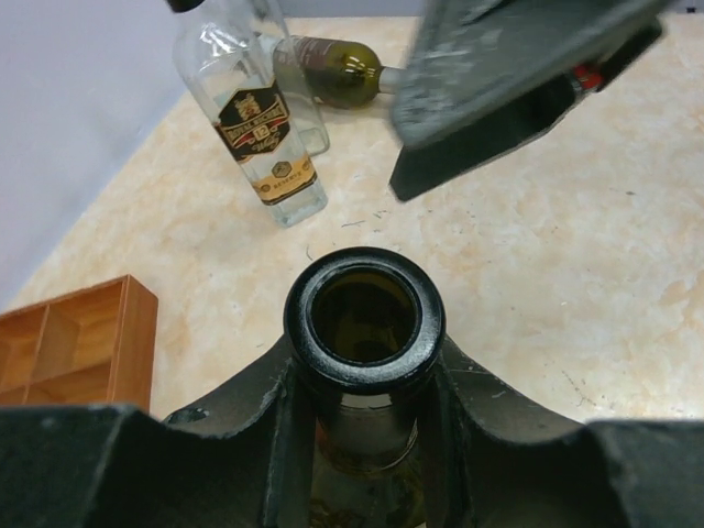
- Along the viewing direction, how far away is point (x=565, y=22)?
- Around 0.117 m
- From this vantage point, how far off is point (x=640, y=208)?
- Around 0.410 m
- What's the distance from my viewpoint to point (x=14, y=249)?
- Around 0.579 m
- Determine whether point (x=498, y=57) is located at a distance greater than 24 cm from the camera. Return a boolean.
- False
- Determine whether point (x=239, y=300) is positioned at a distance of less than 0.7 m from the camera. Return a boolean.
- True
